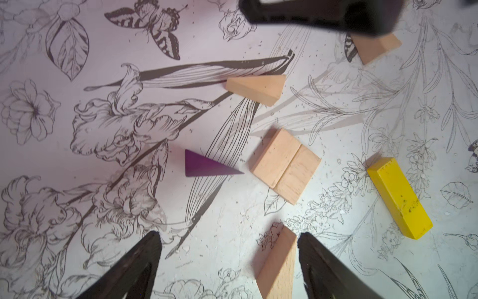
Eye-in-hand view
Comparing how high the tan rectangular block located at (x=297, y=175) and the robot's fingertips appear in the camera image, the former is higher.
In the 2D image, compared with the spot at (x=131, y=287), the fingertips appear higher.
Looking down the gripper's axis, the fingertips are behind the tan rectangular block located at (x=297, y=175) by 94mm.
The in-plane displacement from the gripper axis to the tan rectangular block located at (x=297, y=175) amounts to 75mm to the right and 25mm down.
